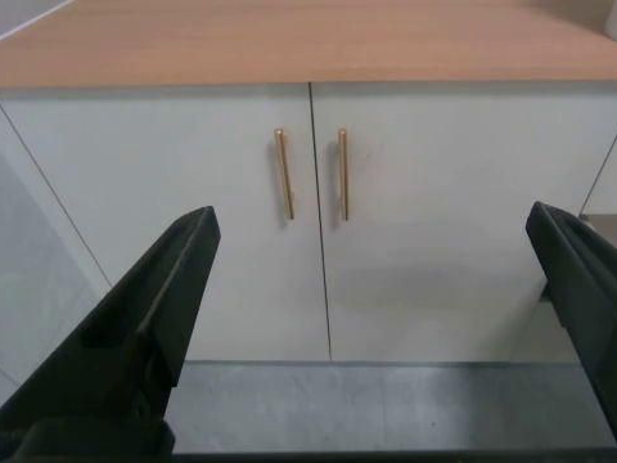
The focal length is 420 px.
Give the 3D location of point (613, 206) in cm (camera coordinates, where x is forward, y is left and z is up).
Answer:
(61.9, -48.5, 4.0)

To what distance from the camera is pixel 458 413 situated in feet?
3.214

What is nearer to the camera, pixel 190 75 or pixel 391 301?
pixel 190 75

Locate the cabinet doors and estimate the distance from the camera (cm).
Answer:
(314, 220), 67.5 cm

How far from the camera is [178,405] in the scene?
3.483 ft

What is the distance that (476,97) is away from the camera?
0.508m

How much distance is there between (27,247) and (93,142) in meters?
0.215

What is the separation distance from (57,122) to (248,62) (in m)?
0.271

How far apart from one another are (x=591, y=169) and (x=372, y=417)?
2.425 ft

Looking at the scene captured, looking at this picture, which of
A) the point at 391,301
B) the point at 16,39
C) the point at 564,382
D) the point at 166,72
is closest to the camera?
the point at 166,72

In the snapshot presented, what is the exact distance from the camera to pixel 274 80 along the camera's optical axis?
0.507m

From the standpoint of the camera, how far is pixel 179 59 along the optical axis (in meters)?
0.537

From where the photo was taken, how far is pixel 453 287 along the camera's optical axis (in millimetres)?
777

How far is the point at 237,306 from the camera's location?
852 mm

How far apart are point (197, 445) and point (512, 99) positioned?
964mm

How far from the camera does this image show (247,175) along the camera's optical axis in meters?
0.619

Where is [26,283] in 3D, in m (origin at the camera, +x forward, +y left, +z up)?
(0.669, 0.429, -0.080)

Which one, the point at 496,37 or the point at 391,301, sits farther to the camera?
the point at 391,301
